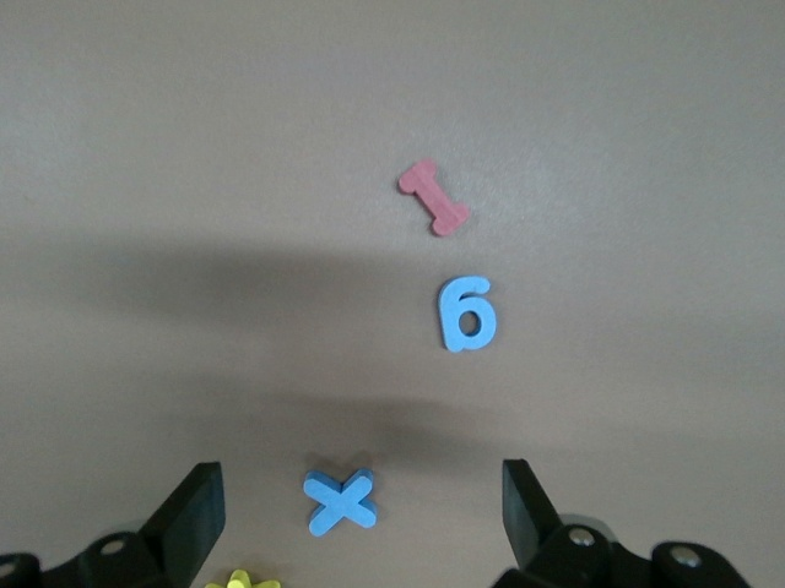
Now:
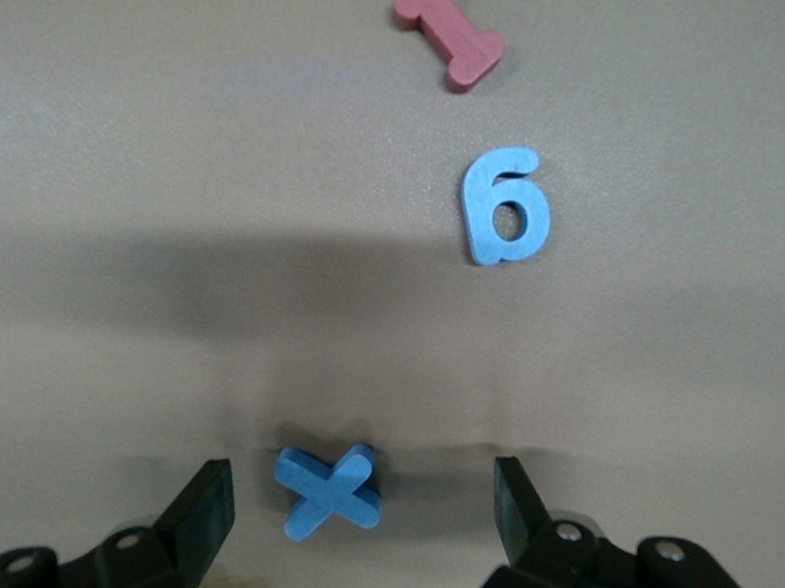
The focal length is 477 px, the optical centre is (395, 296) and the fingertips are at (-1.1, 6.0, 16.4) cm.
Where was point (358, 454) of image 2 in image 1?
[362, 476]
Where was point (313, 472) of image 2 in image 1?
[331, 487]
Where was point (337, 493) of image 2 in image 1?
[347, 502]
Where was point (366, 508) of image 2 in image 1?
[367, 513]
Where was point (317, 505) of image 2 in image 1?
[332, 510]
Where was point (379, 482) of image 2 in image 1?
[376, 495]
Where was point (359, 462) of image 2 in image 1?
[363, 481]
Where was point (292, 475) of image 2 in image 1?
[316, 490]
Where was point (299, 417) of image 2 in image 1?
[321, 449]
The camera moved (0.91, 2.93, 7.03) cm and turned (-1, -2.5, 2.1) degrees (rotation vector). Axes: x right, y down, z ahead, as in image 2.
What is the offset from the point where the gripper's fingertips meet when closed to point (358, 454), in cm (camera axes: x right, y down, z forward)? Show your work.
In image 1: (362, 476)
Lens distortion: small
Corrected for the turn = (362, 476) rotated by (1, 2.5, -2.1) degrees = (389, 467)
Parallax in x = 389 - 358 = 31 px
Pixels from centre = 389 - 395 = -6 px
Depth = (focal length * move right - pixels from centre * move ahead) / parallax = (477 * 0.91 - (-6) * 7.03) / 31 = (434.07 - (-42.18)) / 31 = 476.25 / 31 = 15.4 cm
Right of the camera = (x - centre x) * depth / focal length = (358 - 395) * 15.4 / 477 = -1.2 cm
Down from the camera = (y - centre y) * depth / focal length = (454 - 296) * 15.4 / 477 = 5.1 cm
Offset = (right, down, depth) - fingertips = (-1.2, 5.1, 15.4) - (-1.1, 6.0, 16.4) = (-0.1, -0.9, -1.0) cm
Is that point where the fingertips would close? yes
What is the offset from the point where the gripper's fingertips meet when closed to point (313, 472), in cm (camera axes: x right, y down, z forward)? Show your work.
In image 1: (331, 487)
Lens distortion: small
Corrected for the turn = (331, 487) rotated by (1, 2.5, -2.1) degrees = (359, 478)
Parallax in x = 359 - 313 = 46 px
Pixels from centre = 359 - 395 = -36 px
Depth = (focal length * move right - pixels from centre * move ahead) / parallax = (477 * 0.91 - (-36) * 7.03) / 46 = (434.07 - (-253.08)) / 46 = 687.15 / 46 = 14.9 cm
Right of the camera = (x - centre x) * depth / focal length = (313 - 395) * 14.9 / 477 = -2.6 cm
Down from the camera = (y - centre y) * depth / focal length = (472 - 296) * 14.9 / 477 = 5.5 cm
Offset = (right, down, depth) - fingertips = (-2.6, 5.5, 14.9) - (-1.1, 6.0, 16.4) = (-1.5, -0.5, -1.5) cm
Is that point where the fingertips would close? yes
